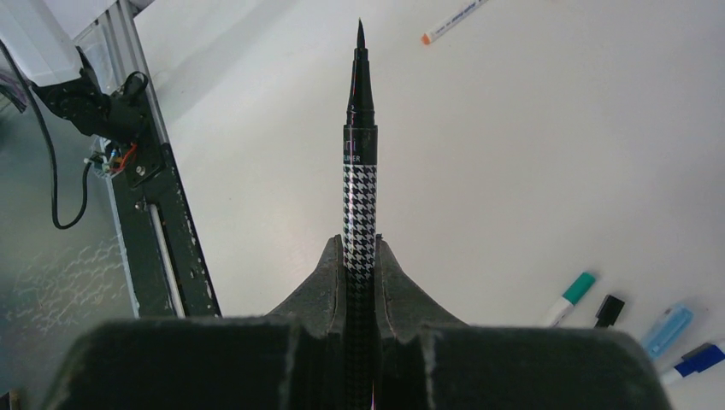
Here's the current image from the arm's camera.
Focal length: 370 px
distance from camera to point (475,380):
1.2 inches.
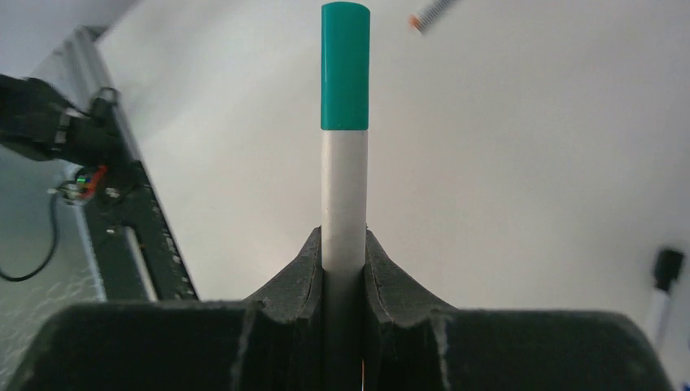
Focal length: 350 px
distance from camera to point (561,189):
12.0 inches.
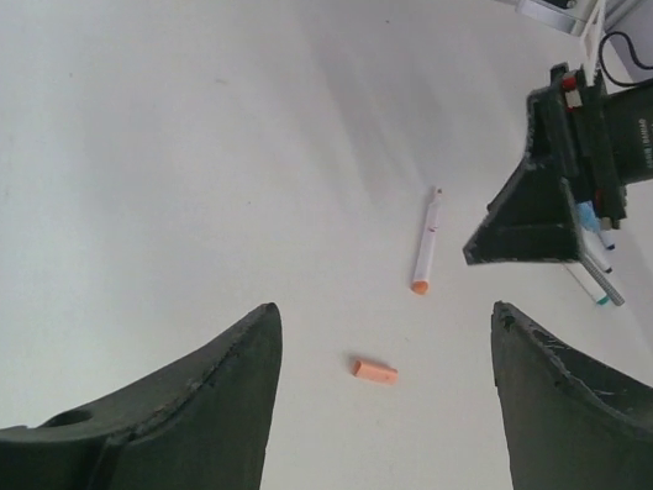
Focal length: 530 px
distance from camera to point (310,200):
16.8 inches.
